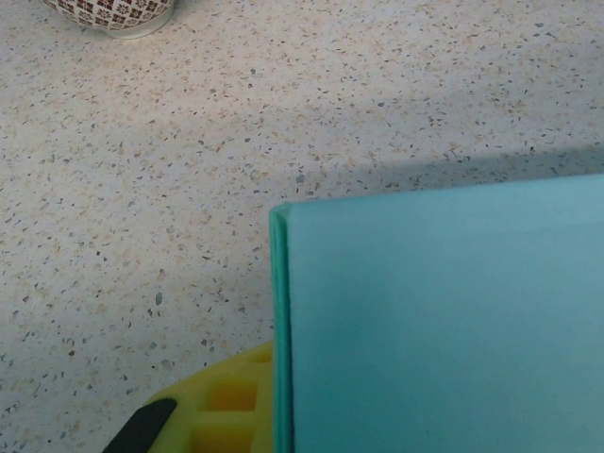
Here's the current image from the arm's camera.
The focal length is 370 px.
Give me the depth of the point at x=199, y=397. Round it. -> The point at x=199, y=397 lies at roughly 0.06 m from the camera.
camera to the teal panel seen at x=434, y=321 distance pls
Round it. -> In camera coordinates, the teal panel seen at x=434, y=321 has a depth of 0.06 m.
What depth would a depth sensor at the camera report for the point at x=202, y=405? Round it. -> The distance between the lens and the point at x=202, y=405 is 0.06 m.
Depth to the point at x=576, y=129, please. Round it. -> The depth at the point at x=576, y=129 is 0.18 m.
